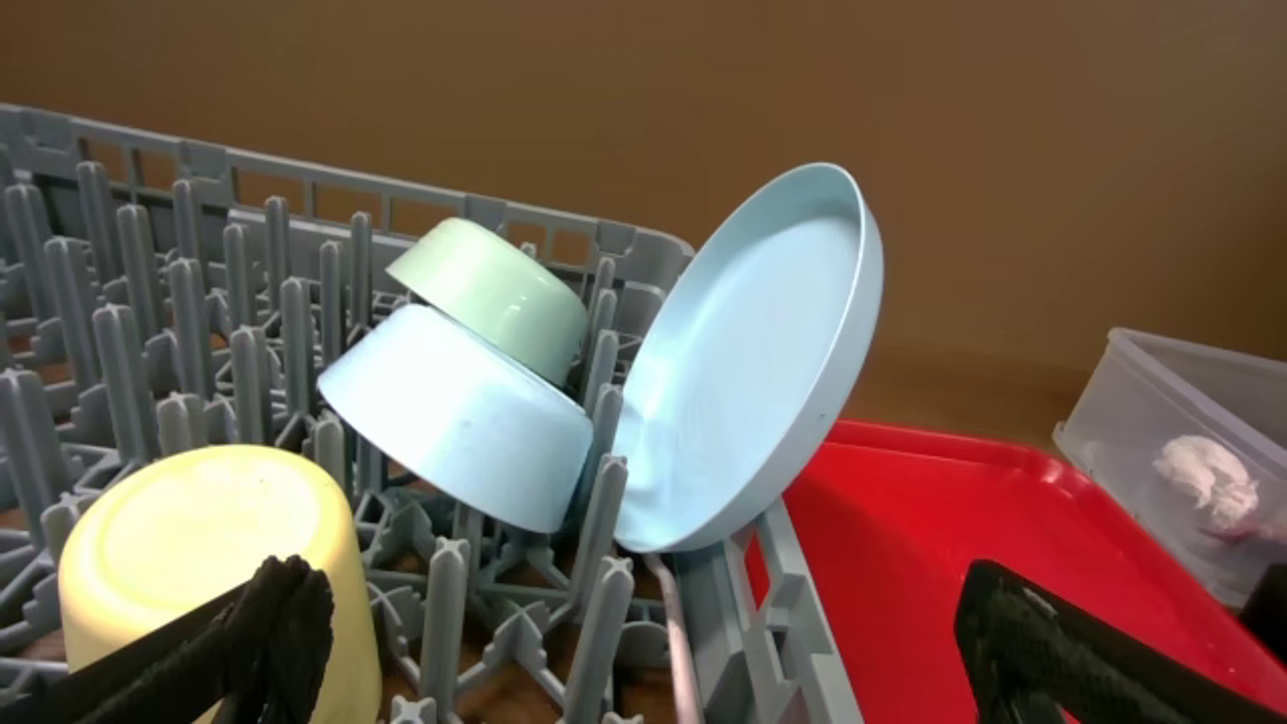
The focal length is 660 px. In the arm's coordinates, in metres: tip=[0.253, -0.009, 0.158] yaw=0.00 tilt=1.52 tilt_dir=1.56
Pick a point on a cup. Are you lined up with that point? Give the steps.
Cup: at (202, 554)
Spot straight below the gripper: below the image
Offset right in the image ≈ -0.087 m
Offset up in the image ≈ 0.037 m
Image right, in the arm's axes = (cos(yaw), sin(yaw)) = (cos(0.00), sin(0.00)) = (1.000, 0.000)
Image up, in the arm's axes = (-sin(yaw), cos(yaw)) = (0.000, 1.000)
Move = offset right × image right + offset up × image up = -0.087 × (1.000, 0.000) + 0.037 × (0.000, 1.000) = (-0.087, 0.037) m
Target = tip + move = (0.253, -0.009) + (-0.087, 0.037) = (0.166, 0.028) m
Length of the move = √((-0.087)² + 0.037²) = 0.095 m
Lined up (within 0.02 m)? 0.095 ≥ 0.02, so no
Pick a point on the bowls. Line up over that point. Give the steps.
Bowls: at (463, 411)
Spot straight below the gripper: below the image
Offset right in the image ≈ -0.050 m
Offset up in the image ≈ 0.125 m
Image right, in the arm's axes = (cos(yaw), sin(yaw)) = (cos(0.00), sin(0.00)) = (1.000, 0.000)
Image up, in the arm's axes = (-sin(yaw), cos(yaw)) = (0.000, 1.000)
Move = offset right × image right + offset up × image up = -0.050 × (1.000, 0.000) + 0.125 × (0.000, 1.000) = (-0.050, 0.125) m
Target = tip + move = (0.253, -0.009) + (-0.050, 0.125) = (0.203, 0.116) m
Length of the move = √((-0.050)² + 0.125²) = 0.135 m
Lined up to begin with (within 0.02 m)? 0.135 ≥ 0.02, so no
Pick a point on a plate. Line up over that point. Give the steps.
Plate: at (755, 363)
Spot straight below the gripper: below the image
Offset right in the image ≈ 0.066 m
Offset up in the image ≈ 0.198 m
Image right, in the arm's axes = (cos(yaw), sin(yaw)) = (cos(0.00), sin(0.00)) = (1.000, 0.000)
Image up, in the arm's axes = (-sin(yaw), cos(yaw)) = (0.000, 1.000)
Move = offset right × image right + offset up × image up = 0.066 × (1.000, 0.000) + 0.198 × (0.000, 1.000) = (0.066, 0.198) m
Target = tip + move = (0.253, -0.009) + (0.066, 0.198) = (0.319, 0.189) m
Length of the move = √(0.066² + 0.198²) = 0.209 m
Lined up to begin with (within 0.02 m)? 0.209 ≥ 0.02, so no
